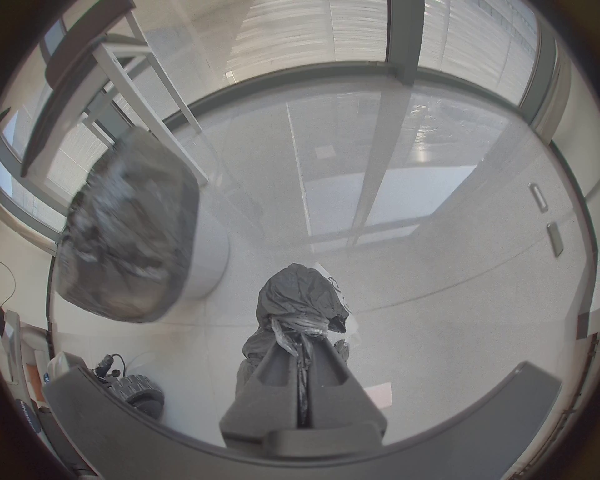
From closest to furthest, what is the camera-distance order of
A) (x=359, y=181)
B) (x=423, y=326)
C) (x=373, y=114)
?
(x=423, y=326)
(x=359, y=181)
(x=373, y=114)

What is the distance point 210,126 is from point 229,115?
0.10m

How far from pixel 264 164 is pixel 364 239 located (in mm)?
301

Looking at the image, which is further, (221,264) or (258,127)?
(258,127)

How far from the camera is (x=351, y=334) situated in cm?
22.8

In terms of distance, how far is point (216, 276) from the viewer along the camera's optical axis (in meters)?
0.27

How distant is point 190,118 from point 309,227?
2.250ft

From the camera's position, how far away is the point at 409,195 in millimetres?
290

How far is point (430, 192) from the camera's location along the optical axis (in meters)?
0.28

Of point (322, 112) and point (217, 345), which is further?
point (322, 112)

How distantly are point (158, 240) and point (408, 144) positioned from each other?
0.53 metres

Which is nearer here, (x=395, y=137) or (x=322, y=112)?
(x=395, y=137)

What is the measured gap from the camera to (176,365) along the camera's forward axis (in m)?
0.24

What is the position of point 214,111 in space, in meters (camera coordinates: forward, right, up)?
(0.608, -0.412, 0.632)

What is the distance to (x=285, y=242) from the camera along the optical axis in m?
0.30

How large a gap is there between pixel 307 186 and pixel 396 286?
259mm

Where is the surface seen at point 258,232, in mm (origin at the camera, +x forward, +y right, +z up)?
(322, -82, 16)

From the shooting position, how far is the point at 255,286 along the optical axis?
0.935ft

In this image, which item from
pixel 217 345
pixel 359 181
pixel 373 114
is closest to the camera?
pixel 217 345

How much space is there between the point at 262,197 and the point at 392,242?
28.1 centimetres

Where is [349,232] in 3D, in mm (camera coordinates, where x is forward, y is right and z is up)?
(288, 93, 13)

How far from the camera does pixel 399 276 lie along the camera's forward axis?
0.24 metres

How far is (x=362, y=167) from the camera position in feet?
1.09
